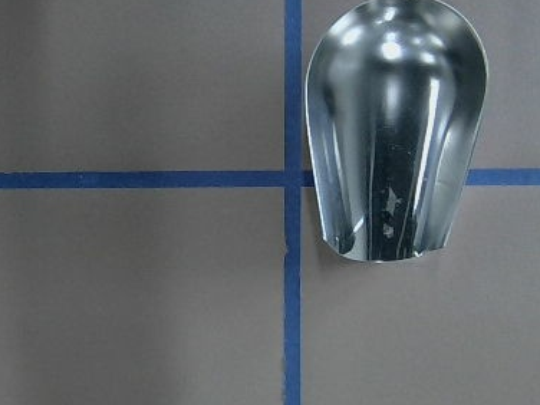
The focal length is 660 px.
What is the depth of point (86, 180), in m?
0.40
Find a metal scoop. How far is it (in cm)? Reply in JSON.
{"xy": [397, 78], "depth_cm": 35.6}
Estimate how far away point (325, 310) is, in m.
0.39
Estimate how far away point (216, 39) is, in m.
0.40
